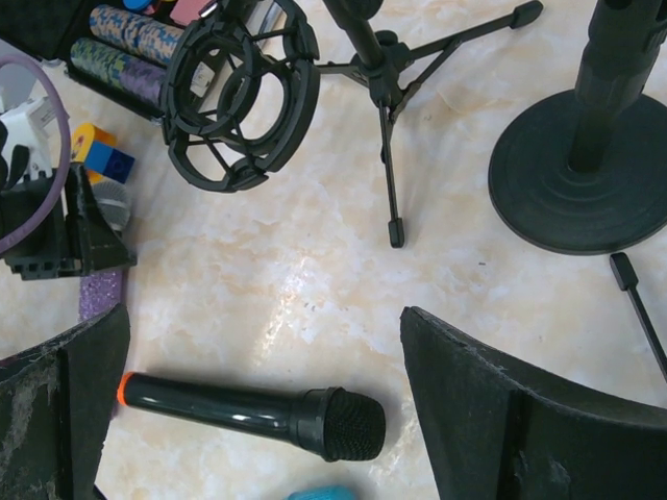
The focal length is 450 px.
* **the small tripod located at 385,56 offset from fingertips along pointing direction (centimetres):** 20.9
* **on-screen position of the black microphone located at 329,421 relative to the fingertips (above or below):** below
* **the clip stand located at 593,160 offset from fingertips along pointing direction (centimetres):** 12.9
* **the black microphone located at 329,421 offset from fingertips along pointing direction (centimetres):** 2.6
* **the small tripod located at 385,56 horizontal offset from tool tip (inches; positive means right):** 3.0
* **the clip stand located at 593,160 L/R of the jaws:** right
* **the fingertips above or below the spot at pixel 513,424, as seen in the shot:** above
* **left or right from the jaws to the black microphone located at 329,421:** right
